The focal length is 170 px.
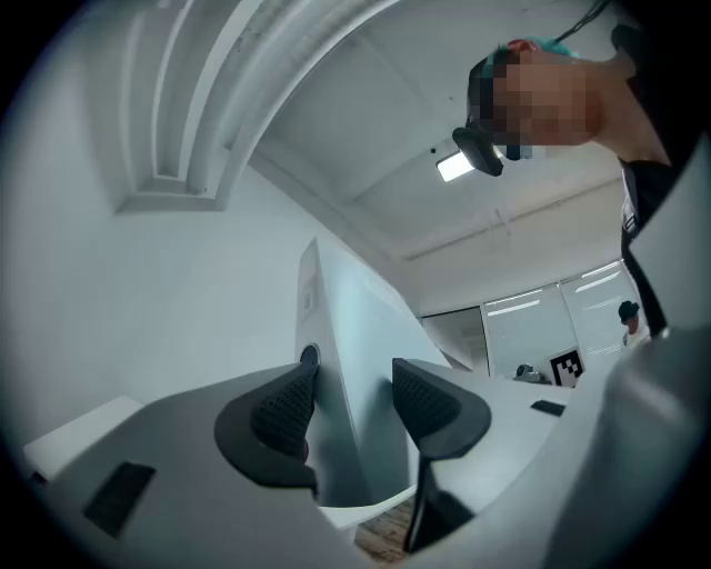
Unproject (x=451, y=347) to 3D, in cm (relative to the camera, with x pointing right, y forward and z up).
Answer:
(261.6, 399.3, -176.1)

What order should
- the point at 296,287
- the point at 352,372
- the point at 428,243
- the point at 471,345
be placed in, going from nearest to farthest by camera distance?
the point at 352,372, the point at 296,287, the point at 428,243, the point at 471,345

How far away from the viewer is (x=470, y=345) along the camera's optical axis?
5.045 m

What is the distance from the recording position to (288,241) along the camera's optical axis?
118.6cm

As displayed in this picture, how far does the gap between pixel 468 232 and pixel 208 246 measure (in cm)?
313.3

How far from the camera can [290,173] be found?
155.9 centimetres

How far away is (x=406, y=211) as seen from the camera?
2.351m

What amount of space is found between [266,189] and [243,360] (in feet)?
4.003

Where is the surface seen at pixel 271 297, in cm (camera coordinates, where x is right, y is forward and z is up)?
(-51.9, 98.8, -9.5)

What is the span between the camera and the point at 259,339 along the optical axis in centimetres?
86.0

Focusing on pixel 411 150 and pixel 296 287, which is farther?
pixel 411 150

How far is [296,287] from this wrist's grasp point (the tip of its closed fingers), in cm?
110.9

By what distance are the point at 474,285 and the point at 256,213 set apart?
8.685ft

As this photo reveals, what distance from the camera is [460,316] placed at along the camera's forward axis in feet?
12.410

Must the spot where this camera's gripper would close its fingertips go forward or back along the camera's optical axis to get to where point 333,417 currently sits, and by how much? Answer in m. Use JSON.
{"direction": "back", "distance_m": 0.027}

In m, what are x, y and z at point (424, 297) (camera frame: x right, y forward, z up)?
(1.142, 2.595, -0.247)

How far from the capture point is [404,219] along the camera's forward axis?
2.464m

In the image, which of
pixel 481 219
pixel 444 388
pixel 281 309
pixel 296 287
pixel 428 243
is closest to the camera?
pixel 444 388

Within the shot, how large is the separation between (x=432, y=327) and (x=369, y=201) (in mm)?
2726

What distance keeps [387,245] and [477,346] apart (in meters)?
5.216

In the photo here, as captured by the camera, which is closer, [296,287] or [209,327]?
[209,327]

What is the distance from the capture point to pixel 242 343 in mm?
786

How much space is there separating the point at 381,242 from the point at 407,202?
2.363 feet

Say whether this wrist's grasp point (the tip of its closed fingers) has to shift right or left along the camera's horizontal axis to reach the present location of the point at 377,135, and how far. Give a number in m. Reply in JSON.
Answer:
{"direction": "right", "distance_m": 0.230}

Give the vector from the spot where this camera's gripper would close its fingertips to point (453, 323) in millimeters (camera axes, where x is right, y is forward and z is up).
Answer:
(2681, 3982, -1083)

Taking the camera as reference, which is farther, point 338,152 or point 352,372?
point 338,152

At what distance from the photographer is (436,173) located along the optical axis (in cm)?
175.9
